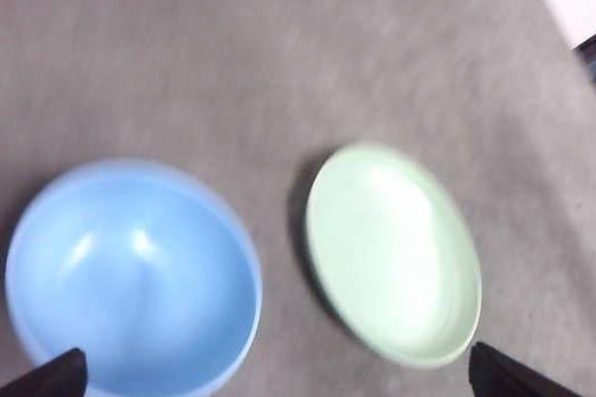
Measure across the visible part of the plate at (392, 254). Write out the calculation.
Actual size ≈ 20.0 cm
Edge pixels: (330, 156), (456, 358)
Size in the image = √((456 − 330)² + (358 − 156)²) = 238 px
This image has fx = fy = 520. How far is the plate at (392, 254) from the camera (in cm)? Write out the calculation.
Depth = focal length × actual size ÷ size in the image = 520 × 20.0 ÷ 238 = 43.7 cm
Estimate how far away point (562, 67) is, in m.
0.90
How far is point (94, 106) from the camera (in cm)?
35.8
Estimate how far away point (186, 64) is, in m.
0.42
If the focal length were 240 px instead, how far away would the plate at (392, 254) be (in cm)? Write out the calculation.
Depth = focal length × actual size ÷ size in the image = 240 × 20.0 ÷ 238 = 20.2 cm
